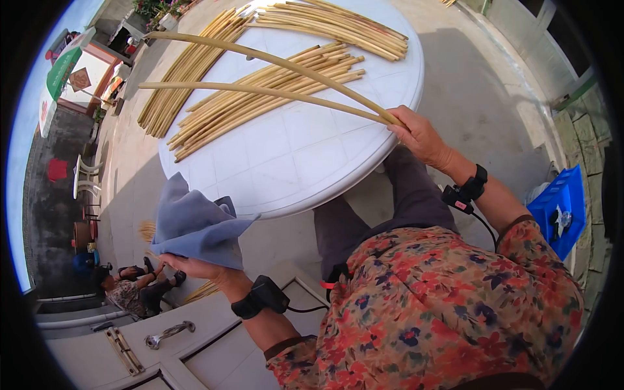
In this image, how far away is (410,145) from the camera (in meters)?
0.29

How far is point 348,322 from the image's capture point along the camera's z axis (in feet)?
0.70

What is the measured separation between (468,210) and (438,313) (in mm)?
247

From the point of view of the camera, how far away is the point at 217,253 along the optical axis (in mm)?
278

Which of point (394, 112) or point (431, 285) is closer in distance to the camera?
point (431, 285)

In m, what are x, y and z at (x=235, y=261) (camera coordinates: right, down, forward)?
(-0.124, 0.110, 0.293)

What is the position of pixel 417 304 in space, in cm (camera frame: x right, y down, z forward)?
(11.1, 11.9, 16.7)

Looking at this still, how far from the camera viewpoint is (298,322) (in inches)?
33.29

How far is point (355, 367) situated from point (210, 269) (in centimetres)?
23.8

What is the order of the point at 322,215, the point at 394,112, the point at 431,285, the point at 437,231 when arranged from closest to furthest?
the point at 431,285, the point at 394,112, the point at 437,231, the point at 322,215

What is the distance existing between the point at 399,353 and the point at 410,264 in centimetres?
13.6

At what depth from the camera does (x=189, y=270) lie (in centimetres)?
24.1

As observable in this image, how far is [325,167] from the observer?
37.5 centimetres

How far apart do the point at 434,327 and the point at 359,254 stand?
0.30m

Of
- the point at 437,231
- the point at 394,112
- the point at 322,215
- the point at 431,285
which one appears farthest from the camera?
the point at 322,215

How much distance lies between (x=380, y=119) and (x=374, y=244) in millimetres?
262

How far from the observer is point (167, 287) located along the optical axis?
4.174 feet

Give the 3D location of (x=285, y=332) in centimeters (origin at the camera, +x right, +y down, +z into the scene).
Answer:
(-4.9, 25.0, 29.4)

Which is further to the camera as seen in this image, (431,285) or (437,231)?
(437,231)

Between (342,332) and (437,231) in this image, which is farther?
(437,231)

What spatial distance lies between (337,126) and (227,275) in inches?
12.98

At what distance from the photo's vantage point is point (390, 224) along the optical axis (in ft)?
1.56

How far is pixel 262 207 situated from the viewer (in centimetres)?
39.9
